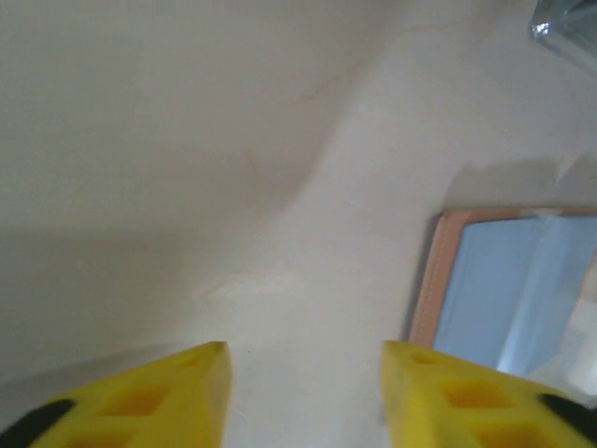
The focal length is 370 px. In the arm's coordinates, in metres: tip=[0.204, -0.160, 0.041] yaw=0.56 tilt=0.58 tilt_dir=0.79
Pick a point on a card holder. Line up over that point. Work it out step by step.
Card holder: pixel (504, 280)
Where the gripper would land: (259, 312)
Gap right in the image ~ 0.119 m
Gap up in the image ~ -0.018 m (measured parallel to the ground, though from here the point appears above the landing spot)
Image right, in the arm's axes = (cos(yaw), sin(yaw)) = (cos(0.56), sin(0.56)) = (0.847, 0.531)
Image up, in the arm's axes = (-sin(yaw), cos(yaw)) = (-0.531, 0.847)
Move = gap right * image right + gap up * image up = 0.119 * (0.847, 0.531) + (-0.018) * (-0.531, 0.847) = (0.110, 0.048) m
New position = tip + move = (0.204, -0.160) + (0.110, 0.048) = (0.314, -0.112) m
Distance to move = sqrt(0.110**2 + 0.048**2) = 0.120 m
Lined up before the move (within 0.02 m)? 0.120 >= 0.02, so no
